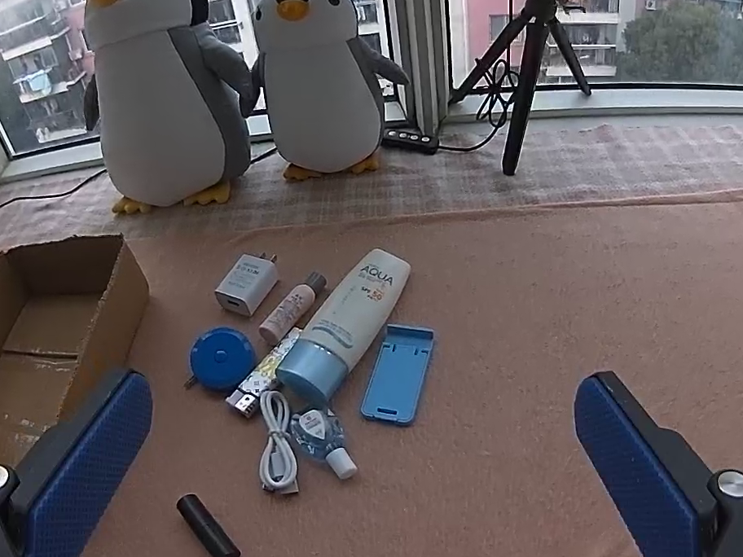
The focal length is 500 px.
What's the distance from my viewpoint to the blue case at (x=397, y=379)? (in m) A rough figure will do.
Looks like 0.34 m.

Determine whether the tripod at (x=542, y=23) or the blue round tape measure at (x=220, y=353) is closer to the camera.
Should be the blue round tape measure.

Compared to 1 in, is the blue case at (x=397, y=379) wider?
yes

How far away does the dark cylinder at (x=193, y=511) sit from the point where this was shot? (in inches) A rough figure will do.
Somewhere near 10 in.

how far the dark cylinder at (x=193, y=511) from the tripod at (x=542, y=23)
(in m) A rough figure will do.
0.52 m or so.

